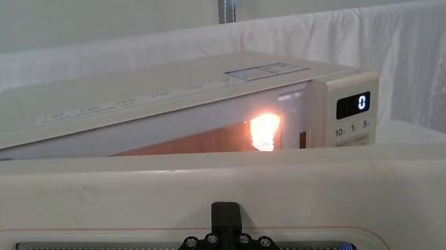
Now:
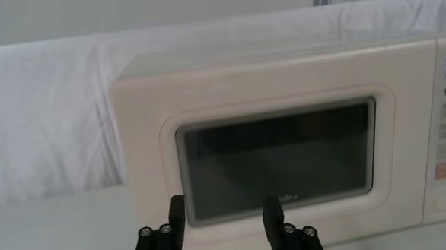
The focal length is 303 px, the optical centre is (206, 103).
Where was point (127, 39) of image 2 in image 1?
out of view
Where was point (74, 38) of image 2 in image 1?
out of view
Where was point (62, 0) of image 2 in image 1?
out of view
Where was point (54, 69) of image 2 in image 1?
out of view
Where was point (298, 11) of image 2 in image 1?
[200, 30]
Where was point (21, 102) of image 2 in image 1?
out of view
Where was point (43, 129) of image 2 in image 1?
out of view
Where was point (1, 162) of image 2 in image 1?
out of view
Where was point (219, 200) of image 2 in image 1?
out of view
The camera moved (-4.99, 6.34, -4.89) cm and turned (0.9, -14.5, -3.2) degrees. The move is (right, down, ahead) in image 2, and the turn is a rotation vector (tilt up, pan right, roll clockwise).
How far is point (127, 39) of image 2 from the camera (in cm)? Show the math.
In image 1: out of view, so can't triangulate
Estimated depth ≈ 62.4 cm
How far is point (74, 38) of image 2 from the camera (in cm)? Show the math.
In image 1: out of view, so can't triangulate
Estimated depth ≈ 61.6 cm
